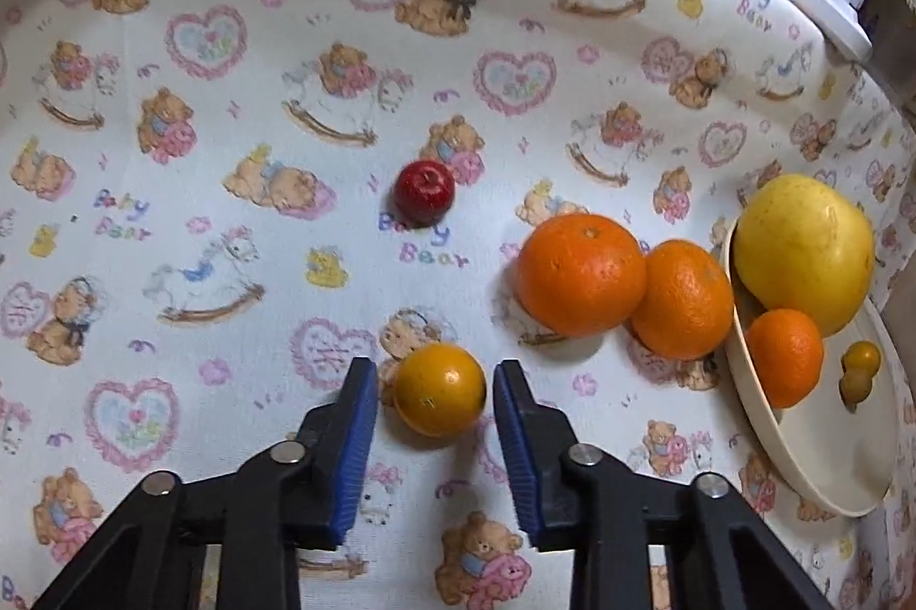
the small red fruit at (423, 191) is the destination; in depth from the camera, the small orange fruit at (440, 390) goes farther
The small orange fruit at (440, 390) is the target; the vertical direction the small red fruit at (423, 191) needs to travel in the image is down.
